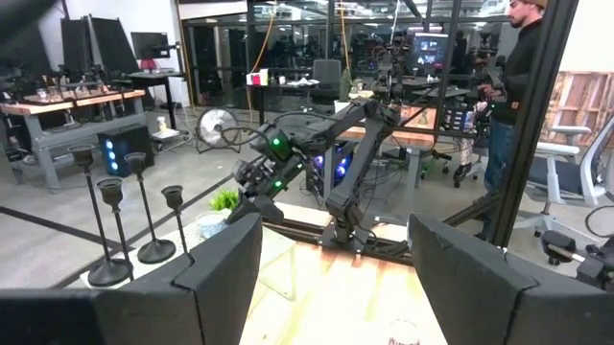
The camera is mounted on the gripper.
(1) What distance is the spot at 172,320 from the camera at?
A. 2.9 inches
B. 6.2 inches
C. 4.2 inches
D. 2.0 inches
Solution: D
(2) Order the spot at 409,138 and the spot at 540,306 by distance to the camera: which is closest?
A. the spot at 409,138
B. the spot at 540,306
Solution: B
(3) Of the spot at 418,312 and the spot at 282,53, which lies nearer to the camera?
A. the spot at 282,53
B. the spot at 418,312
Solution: B
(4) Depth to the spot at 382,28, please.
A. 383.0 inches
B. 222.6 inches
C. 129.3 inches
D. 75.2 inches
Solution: C
